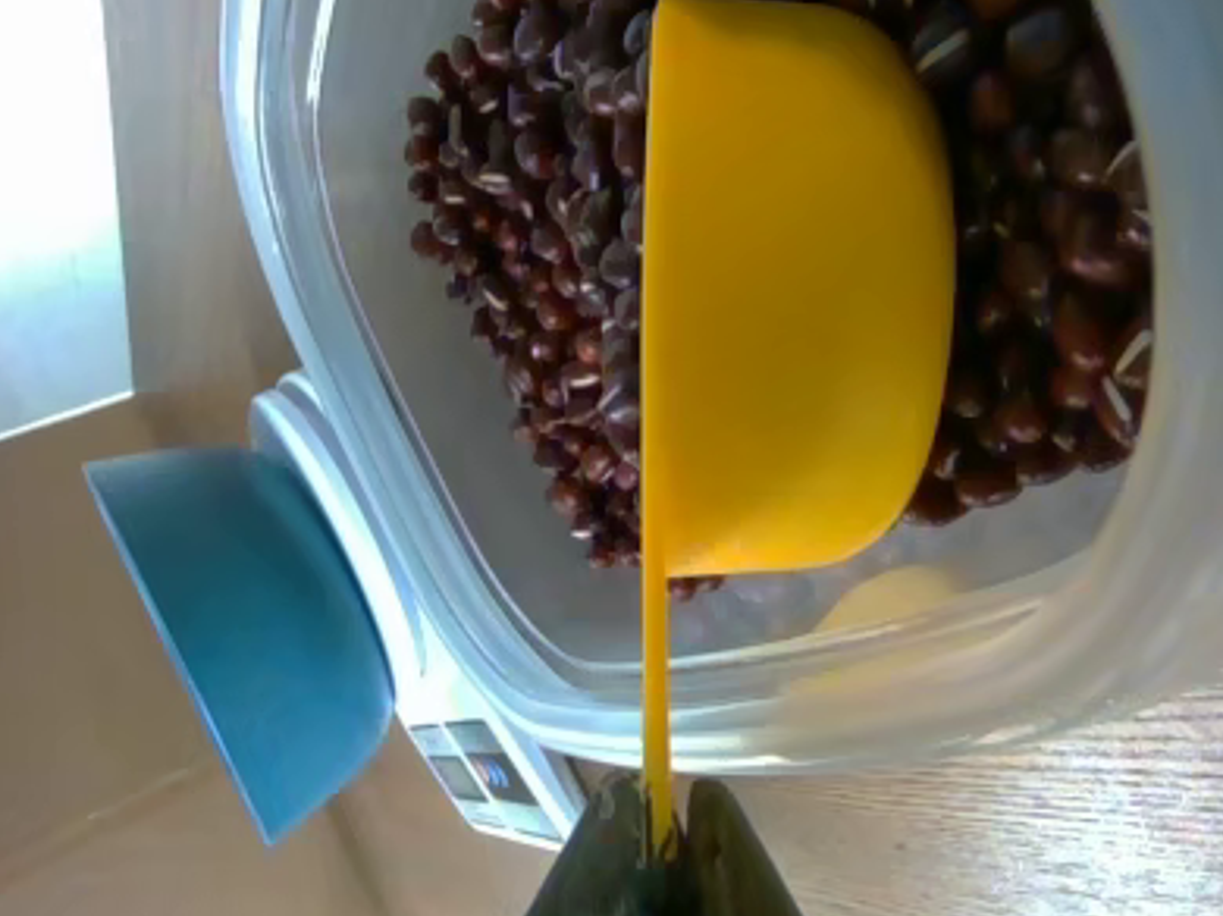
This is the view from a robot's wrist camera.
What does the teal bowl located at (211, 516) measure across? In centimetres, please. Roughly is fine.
7 cm
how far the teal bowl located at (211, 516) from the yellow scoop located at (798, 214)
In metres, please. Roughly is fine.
0.33 m
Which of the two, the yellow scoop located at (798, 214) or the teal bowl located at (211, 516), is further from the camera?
the teal bowl
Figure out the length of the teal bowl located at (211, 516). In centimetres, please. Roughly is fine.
14 cm
